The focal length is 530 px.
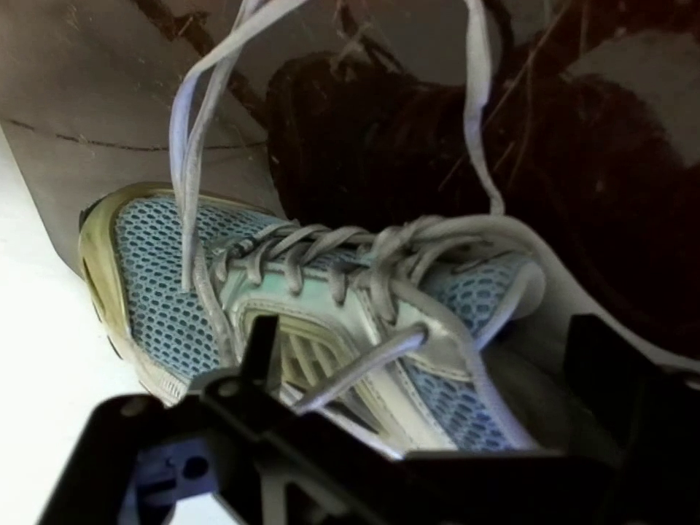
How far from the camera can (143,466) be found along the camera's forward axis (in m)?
0.095

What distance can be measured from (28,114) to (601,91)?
1.344ft

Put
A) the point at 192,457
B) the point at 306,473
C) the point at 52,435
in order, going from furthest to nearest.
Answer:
the point at 52,435
the point at 192,457
the point at 306,473

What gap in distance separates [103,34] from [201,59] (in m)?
0.072

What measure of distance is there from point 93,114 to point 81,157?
7.8cm

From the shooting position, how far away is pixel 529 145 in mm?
165

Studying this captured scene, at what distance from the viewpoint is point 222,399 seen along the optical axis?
0.361 ft

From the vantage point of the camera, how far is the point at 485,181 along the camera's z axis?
0.600 feet

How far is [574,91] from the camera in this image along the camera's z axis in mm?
146

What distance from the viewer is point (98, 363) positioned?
0.699 meters

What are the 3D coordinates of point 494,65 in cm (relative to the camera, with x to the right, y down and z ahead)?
(4.1, -5.6, 15.4)

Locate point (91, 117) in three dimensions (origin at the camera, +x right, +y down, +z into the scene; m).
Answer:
(-0.166, -0.093, 0.337)

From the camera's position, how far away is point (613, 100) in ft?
0.465

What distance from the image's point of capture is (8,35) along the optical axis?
0.322 m

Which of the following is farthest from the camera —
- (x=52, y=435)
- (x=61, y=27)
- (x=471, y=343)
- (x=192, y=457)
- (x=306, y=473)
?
(x=52, y=435)

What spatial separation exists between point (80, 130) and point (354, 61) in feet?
0.850

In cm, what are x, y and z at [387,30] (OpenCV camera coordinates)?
(1.1, -7.1, 16.6)

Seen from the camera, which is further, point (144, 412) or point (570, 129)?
point (570, 129)

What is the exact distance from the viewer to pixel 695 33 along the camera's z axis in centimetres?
12.2

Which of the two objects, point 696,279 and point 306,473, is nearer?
point 306,473

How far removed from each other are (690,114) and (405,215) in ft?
0.352

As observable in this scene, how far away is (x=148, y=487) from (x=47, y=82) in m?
0.324
